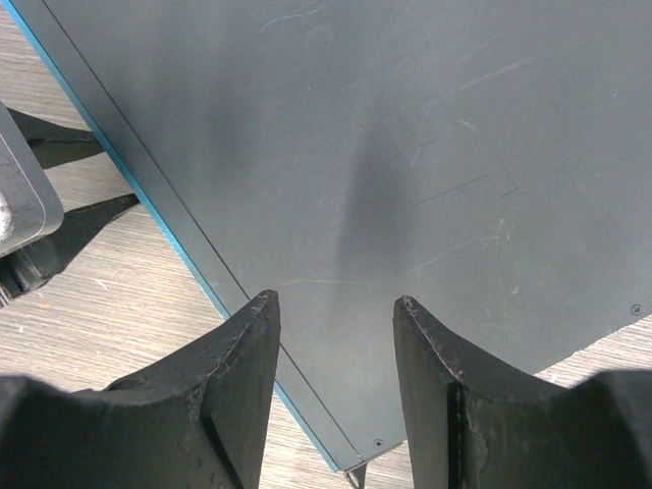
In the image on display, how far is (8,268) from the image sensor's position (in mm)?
192

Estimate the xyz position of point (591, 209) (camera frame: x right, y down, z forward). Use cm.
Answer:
(12.9, -1.7, 20.7)

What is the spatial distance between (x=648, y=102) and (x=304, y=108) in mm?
161

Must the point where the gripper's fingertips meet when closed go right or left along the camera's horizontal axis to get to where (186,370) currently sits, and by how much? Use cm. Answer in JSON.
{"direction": "left", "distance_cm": 2.9}

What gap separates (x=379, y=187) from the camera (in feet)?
0.732

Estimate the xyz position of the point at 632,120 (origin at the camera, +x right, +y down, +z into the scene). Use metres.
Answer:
(0.142, -0.058, 0.198)

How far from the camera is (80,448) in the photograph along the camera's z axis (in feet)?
0.145

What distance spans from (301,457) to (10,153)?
0.876ft

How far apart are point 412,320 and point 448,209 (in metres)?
0.120

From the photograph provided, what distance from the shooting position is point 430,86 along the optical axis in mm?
211

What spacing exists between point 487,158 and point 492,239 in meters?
0.040

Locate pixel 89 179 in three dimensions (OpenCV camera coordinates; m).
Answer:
(-0.155, -0.042, 0.295)

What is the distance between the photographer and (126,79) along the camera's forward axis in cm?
23.5

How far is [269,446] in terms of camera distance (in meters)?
0.310

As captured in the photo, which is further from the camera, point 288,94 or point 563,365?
point 563,365

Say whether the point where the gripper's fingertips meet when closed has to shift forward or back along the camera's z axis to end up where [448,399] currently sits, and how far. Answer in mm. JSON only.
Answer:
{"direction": "back", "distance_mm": 81}

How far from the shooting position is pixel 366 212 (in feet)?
0.744

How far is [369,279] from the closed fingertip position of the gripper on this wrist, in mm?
86

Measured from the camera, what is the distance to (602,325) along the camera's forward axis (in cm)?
21.6

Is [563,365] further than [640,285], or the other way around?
[563,365]

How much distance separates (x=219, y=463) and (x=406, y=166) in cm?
17.1

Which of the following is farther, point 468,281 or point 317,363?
point 317,363

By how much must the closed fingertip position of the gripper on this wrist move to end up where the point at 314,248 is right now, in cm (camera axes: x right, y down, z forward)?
(-0.9, -1.8, 8.6)

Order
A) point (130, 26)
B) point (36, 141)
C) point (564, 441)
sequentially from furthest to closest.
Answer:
point (130, 26) > point (36, 141) > point (564, 441)

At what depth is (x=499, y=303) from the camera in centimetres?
22.3

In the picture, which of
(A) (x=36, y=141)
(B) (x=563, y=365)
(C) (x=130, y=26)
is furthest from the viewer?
(B) (x=563, y=365)

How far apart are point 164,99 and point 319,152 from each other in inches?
3.40
